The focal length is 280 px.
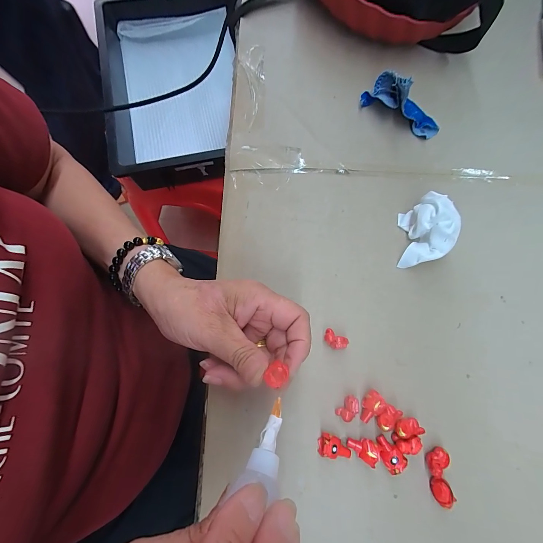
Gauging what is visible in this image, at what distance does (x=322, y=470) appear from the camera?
0.221 metres

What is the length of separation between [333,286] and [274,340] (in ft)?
0.279

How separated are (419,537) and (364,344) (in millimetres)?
145

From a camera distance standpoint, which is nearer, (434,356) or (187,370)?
(434,356)

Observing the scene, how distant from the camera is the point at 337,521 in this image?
211 mm

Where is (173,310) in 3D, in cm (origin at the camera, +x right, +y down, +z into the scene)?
(-7.1, 2.8, 20.1)

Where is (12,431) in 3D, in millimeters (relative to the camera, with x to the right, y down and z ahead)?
(-147, 91, 158)

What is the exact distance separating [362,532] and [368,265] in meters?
0.212

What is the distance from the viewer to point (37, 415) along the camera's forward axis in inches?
6.64

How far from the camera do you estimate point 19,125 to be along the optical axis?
0.742 ft

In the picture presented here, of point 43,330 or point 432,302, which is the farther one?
point 432,302

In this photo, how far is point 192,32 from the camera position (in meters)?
0.653

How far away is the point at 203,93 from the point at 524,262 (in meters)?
0.630

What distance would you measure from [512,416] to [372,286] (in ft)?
0.521

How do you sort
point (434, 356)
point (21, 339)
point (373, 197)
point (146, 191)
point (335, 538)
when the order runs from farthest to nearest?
point (146, 191) → point (373, 197) → point (434, 356) → point (335, 538) → point (21, 339)

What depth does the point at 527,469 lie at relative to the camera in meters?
0.228

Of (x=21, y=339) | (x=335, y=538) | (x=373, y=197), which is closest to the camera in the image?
(x=21, y=339)

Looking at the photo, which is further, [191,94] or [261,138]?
[191,94]

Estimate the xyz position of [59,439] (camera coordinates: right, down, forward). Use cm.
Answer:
(-13.5, 10.7, 17.7)

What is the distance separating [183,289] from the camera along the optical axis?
0.207 metres

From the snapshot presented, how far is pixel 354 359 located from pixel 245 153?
240 millimetres

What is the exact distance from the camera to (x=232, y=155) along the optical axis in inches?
12.10

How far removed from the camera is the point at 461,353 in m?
0.250
